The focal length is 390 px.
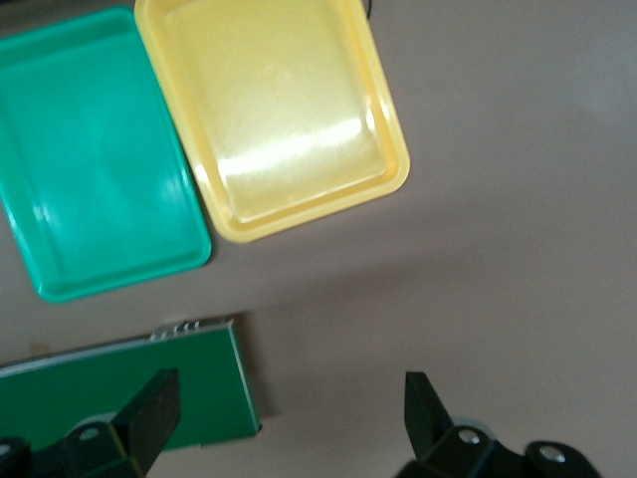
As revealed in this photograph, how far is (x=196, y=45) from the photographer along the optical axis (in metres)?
0.496

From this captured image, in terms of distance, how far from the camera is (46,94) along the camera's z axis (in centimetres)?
50.7

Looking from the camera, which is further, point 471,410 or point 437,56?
point 471,410

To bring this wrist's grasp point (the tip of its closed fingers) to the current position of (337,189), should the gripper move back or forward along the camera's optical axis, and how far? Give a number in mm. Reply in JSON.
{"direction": "forward", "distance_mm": 355}

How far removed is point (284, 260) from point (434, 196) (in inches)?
8.79

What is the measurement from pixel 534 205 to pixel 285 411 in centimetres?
46.2

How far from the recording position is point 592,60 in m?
0.495

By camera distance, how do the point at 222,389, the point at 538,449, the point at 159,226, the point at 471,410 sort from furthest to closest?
the point at 471,410 > the point at 159,226 > the point at 222,389 > the point at 538,449

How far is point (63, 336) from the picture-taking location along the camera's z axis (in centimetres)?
55.7

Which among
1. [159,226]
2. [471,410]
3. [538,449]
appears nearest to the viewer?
[538,449]

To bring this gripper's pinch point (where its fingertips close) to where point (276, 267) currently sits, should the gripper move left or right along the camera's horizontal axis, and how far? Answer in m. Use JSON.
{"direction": "left", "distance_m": 0.052}

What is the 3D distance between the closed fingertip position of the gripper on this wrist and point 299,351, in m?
0.406

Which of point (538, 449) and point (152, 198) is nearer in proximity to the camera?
point (538, 449)

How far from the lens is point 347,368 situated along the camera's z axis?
561 mm

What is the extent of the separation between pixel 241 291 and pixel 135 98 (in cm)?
29.4

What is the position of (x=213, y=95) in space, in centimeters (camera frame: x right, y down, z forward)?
(-14.1, -19.1, 50.3)

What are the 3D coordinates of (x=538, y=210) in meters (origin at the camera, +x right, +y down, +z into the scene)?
(0.298, -0.041, 0.524)

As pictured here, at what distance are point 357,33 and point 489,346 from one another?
459 millimetres

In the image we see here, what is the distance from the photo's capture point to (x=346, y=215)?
52.6cm

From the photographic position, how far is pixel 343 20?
481mm

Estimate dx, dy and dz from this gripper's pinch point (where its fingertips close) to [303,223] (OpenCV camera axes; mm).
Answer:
(-14, -83, 364)

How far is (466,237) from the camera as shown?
530mm

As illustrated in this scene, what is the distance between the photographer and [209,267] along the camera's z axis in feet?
1.768

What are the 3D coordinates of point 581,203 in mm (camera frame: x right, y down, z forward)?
(357, -50, 522)

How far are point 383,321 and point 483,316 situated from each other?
0.142 meters

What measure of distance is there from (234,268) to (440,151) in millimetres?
322
